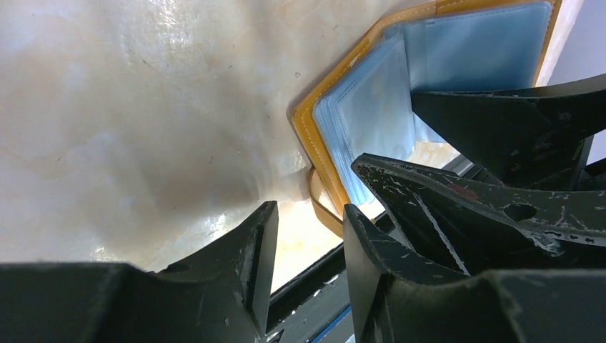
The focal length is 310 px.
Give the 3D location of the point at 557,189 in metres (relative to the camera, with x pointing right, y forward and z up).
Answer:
(0.123, 0.151, -0.009)

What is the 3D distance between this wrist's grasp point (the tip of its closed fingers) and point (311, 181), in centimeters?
2.6

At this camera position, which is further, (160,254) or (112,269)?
(160,254)

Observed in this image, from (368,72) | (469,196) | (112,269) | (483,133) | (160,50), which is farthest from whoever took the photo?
(483,133)

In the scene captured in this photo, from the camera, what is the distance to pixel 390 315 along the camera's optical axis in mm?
61

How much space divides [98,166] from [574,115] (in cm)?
20.4

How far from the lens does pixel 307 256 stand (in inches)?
8.19

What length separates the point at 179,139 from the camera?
11.0cm

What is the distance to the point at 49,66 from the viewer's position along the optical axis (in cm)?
7.8

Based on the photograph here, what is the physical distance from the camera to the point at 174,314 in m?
0.046

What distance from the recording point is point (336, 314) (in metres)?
0.284

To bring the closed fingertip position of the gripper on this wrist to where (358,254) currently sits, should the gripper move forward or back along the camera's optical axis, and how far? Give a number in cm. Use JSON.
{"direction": "back", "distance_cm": 5.3}

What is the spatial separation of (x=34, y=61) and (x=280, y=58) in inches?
3.07

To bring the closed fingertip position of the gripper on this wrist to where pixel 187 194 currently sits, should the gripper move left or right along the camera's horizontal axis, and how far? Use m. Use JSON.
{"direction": "left", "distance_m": 0.048}

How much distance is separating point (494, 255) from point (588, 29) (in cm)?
56.9

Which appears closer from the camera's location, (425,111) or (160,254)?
(160,254)

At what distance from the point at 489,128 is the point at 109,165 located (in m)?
0.187

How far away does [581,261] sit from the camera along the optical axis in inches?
3.90

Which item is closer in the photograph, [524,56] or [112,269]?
[112,269]

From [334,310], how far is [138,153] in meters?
0.230

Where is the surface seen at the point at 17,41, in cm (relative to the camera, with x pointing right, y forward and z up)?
(-6.9, 7.2, 3.1)

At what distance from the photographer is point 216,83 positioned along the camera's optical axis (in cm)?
11.1

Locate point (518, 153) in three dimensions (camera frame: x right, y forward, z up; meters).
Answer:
(0.121, 0.176, 0.011)

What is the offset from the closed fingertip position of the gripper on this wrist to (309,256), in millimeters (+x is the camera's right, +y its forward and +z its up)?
(1, 61, -38)

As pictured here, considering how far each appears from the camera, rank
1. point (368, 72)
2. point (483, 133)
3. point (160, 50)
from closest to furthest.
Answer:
1. point (160, 50)
2. point (368, 72)
3. point (483, 133)

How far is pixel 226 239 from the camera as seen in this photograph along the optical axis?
9.6 cm

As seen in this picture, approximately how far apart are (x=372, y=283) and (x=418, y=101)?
5.81 inches
